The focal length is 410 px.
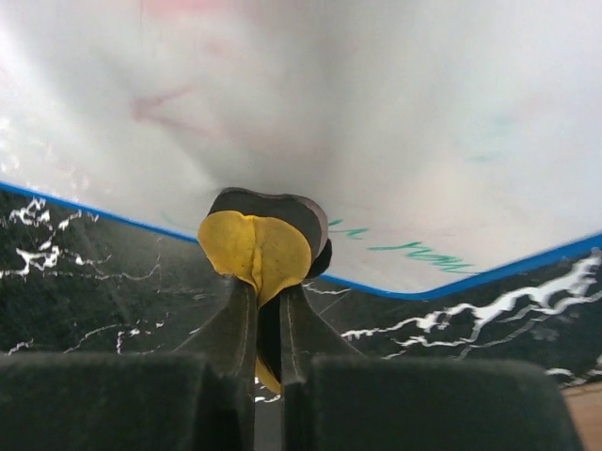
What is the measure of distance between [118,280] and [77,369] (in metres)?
0.170

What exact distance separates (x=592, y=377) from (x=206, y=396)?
0.261 m

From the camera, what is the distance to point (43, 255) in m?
0.181

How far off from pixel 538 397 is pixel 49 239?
19.7 cm

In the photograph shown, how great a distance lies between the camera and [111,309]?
0.193 m

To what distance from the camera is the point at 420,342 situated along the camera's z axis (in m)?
0.213

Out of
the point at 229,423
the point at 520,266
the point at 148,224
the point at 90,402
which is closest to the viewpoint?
the point at 90,402

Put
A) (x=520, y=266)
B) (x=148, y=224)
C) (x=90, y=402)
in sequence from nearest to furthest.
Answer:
1. (x=90, y=402)
2. (x=148, y=224)
3. (x=520, y=266)

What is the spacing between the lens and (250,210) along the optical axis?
0.111m

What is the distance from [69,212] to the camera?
0.175 m

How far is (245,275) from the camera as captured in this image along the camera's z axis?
11.5cm

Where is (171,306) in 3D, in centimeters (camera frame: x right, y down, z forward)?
(-6.3, 4.0, 19.5)

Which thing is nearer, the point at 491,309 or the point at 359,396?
the point at 359,396

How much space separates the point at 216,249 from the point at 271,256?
0.052 feet

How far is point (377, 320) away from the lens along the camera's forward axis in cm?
20.6

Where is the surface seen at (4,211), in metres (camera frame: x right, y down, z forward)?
(-0.132, -0.006, 0.172)

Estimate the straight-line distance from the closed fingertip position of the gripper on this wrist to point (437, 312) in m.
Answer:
0.106

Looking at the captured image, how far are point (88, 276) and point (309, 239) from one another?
0.419ft

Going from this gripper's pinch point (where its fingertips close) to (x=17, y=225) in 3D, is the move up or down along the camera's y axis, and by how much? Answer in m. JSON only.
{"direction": "up", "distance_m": 0.019}

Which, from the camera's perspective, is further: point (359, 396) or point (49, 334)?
point (49, 334)

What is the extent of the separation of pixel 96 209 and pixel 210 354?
126mm

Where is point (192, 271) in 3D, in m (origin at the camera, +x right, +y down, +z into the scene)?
(-0.051, 0.021, 0.189)

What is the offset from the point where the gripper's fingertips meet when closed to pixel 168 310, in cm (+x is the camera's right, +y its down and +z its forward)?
(-4.8, 2.3, 4.7)

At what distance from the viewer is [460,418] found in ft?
0.106

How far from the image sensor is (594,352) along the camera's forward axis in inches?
8.78

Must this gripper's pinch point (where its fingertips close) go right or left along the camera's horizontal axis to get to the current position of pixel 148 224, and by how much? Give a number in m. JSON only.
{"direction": "left", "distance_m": 0.052}

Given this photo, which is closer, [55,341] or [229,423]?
[229,423]
